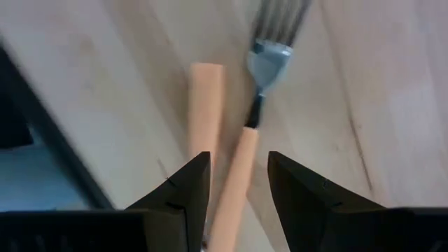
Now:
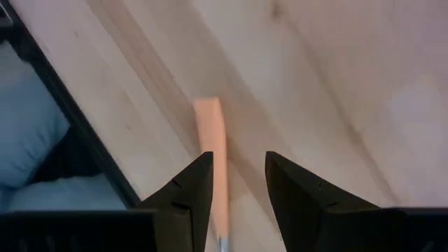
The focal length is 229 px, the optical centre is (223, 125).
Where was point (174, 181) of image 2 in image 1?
on the gripper
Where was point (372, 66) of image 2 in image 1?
[389, 58]
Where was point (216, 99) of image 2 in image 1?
[219, 64]
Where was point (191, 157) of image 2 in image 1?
[172, 131]
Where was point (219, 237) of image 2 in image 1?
hidden
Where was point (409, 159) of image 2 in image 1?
[396, 153]
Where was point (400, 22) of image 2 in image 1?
[426, 17]
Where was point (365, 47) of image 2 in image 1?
[387, 37]
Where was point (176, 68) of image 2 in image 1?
[168, 16]
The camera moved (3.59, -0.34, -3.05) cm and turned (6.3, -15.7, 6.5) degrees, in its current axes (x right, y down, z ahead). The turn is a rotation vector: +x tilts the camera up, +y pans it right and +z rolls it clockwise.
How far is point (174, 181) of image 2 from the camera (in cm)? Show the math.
Same point in image 1: it moves with the camera, so can't triangulate
Depth by eye ≈ 7.4 cm
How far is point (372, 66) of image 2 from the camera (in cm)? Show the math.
Same point in image 1: (389, 58)
Lens distortion: small
With the camera's turn undone = (389, 58) rotated by (-6.3, 15.7, -6.5) degrees = (492, 43)
Disparity in x = 492 - 372 = 120 px
Pixels from centre = 492 - 223 = 269 px
Depth = (focal length × move right - pixels from centre × move ahead) / disparity = (229 × 3.59 - 269 × (-3.05)) / 120 = (822.11 - (-820.45)) / 120 = 1642.56 / 120 = 13.7 cm
